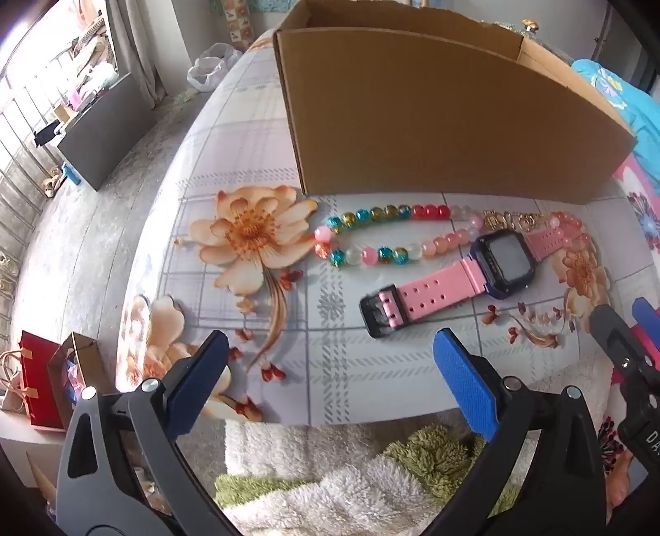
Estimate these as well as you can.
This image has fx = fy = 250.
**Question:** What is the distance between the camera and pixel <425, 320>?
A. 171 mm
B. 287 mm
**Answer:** A

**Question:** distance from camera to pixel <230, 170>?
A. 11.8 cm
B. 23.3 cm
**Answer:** B

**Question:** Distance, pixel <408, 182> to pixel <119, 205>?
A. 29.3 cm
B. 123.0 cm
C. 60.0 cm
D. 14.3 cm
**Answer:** B

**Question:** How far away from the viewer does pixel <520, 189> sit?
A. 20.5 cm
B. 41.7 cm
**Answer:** A

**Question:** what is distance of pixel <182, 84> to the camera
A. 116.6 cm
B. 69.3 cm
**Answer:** A

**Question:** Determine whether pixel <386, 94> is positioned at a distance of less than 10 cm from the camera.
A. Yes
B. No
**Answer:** B

